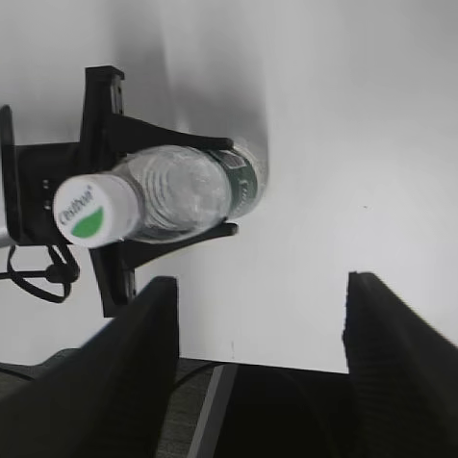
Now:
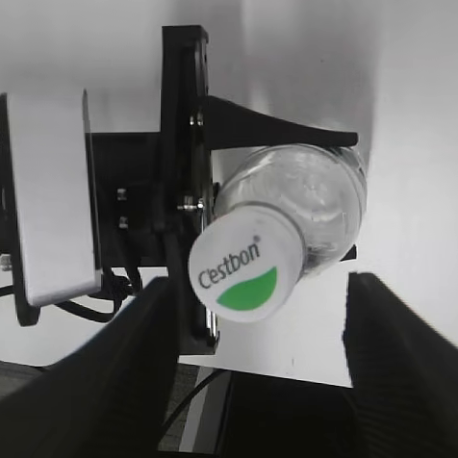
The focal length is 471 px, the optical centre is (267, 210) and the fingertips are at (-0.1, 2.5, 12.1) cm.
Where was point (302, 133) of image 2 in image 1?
[183, 139]
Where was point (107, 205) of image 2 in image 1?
[37, 192]
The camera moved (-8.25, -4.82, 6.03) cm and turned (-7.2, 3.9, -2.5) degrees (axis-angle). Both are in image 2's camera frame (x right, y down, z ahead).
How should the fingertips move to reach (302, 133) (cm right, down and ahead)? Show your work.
Same point in image 1: (183, 139)
Lens distortion: small
Without the rotation = (183, 139) rotated by (7.2, -3.9, 2.5) degrees = (151, 71)
Shift in x = 151 - 302 = -151 px
Pixels from centre = 151 - 267 = -116 px
Depth = (focal length · move right - pixels from centre · move ahead) / shift = (471 · (-8.25) - (-116) · 6.03) / (-151) = (-3885.75 - (-699.48)) / (-151) = -3186.27 / (-151) = 21.1 cm
Right of the camera = (x - centre x) · depth / focal length = (302 - 267) · 21.1 / 471 = 1.6 cm
Down from the camera = (y - centre y) · depth / focal length = (133 - 210) · 21.1 / 471 = -3.4 cm
From the fingertips = (right, down, depth) - fingertips = (1.6, -3.4, 21.1) - (-0.1, 2.5, 12.1) = (1.7, -5.9, 9.0) cm
If I closed now, would that point be between the fingertips? no
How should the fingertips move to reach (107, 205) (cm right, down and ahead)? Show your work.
Same point in image 1: (37, 192)
Lens distortion: small
Without the rotation = (37, 192) rotated by (7.2, -3.9, 2.5) degrees = (-5, 119)
Shift in x = -5 - 107 = -112 px
Pixels from centre = -5 - 267 = -272 px
Depth = (focal length · move right - pixels from centre · move ahead) / shift = (471 · (-8.25) - (-272) · 6.03) / (-112) = (-3885.75 - (-1640.16)) / (-112) = -2245.59 / (-112) = 20.0 cm
Right of the camera = (x - centre x) · depth / focal length = (107 - 267) · 20.0 / 471 = -6.8 cm
Down from the camera = (y - centre y) · depth / focal length = (205 - 210) · 20.0 / 471 = -0.2 cm
From the fingertips = (right, down, depth) - fingertips = (-6.8, -0.2, 20.0) - (-0.1, 2.5, 12.1) = (-6.7, -2.7, 7.9) cm
If I closed now, would that point be between the fingertips? no
